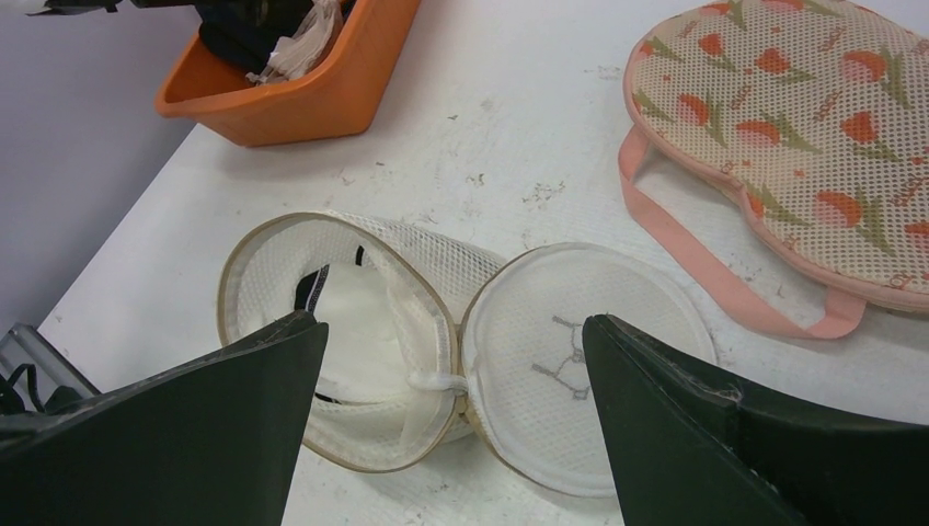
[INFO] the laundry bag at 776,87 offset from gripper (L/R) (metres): right: 0.22
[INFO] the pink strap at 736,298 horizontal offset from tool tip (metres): right: 0.18
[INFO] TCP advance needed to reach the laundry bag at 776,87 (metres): 0.22
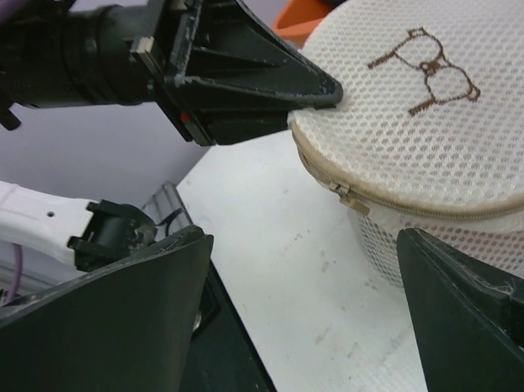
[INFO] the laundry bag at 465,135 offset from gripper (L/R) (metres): right: 0.07
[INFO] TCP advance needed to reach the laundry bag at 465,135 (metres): 0.04
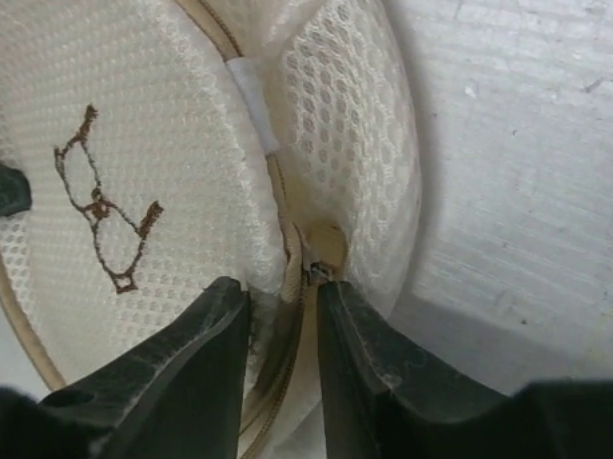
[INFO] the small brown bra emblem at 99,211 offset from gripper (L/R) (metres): left: 0.06
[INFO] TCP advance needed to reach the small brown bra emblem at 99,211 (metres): 0.04
